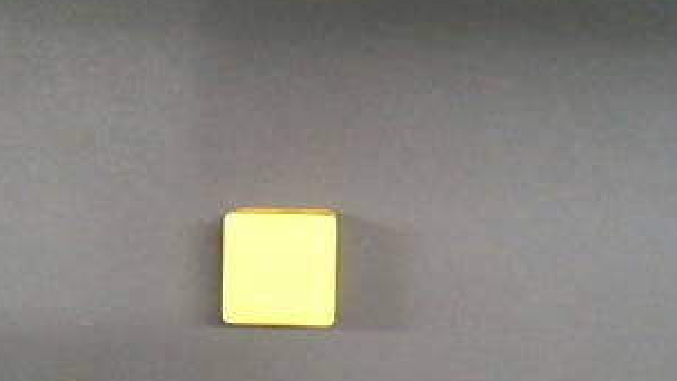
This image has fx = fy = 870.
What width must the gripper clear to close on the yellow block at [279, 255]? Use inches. 1.9 inches
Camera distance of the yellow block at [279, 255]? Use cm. 38.1 centimeters
